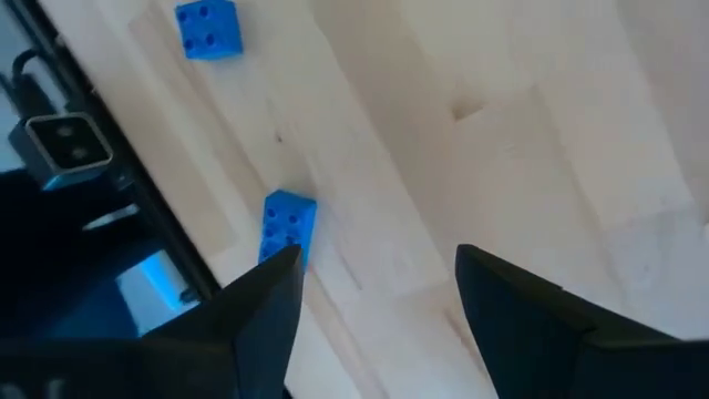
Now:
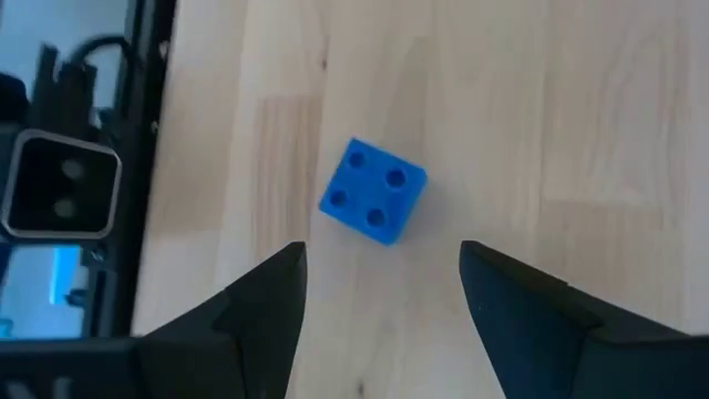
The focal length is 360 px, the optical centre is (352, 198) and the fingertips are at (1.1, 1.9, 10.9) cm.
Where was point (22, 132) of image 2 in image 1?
[26, 123]
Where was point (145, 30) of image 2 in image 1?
[40, 36]
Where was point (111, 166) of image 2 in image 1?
[84, 122]
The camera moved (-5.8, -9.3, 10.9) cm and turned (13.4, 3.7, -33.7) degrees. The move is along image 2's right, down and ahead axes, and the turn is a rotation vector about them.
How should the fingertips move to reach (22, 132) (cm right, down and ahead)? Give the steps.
Match in image 1: (26, 123)
Lens distortion: small
Corrected for the turn = (26, 123) rotated by (-13.4, -3.7, 33.7) degrees = (83, 32)
Shift in y = 32 - 132 = -100 px
Pixels from centre = 32 - 198 = -166 px
Depth = (focal length * move down - pixels from centre * move ahead) / shift = (360 * (-9.3) - (-166) * 10.9) / (-100) = (-3348 - (-1809.4)) / (-100) = -1538.6 / (-100) = 15.4 cm
Right of the camera ~ -14.3 cm
Down from the camera ~ -2.8 cm
Offset = (right, down, depth) - fingertips = (-14.3, -2.8, 15.4) - (1.1, 1.9, 10.9) = (-15.4, -4.7, 4.5) cm
Would closing now pinch that exact spot? no
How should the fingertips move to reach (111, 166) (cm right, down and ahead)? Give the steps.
Match in image 1: (84, 122)
Lens distortion: small
Corrected for the turn = (84, 122) rotated by (-13.4, -3.7, 33.7) degrees = (131, 63)
Shift in y = 63 - 166 = -103 px
Pixels from centre = 63 - 198 = -135 px
Depth = (focal length * move down - pixels from centre * move ahead) / shift = (360 * (-9.3) - (-135) * 10.9) / (-103) = (-3348 - (-1471.5)) / (-103) = -1876.5 / (-103) = 18.2 cm
Right of the camera ~ -12.3 cm
Down from the camera ~ -1.6 cm
Offset = (right, down, depth) - fingertips = (-12.3, -1.6, 18.2) - (1.1, 1.9, 10.9) = (-13.4, -3.5, 7.3) cm
Would closing now pinch that exact spot? no
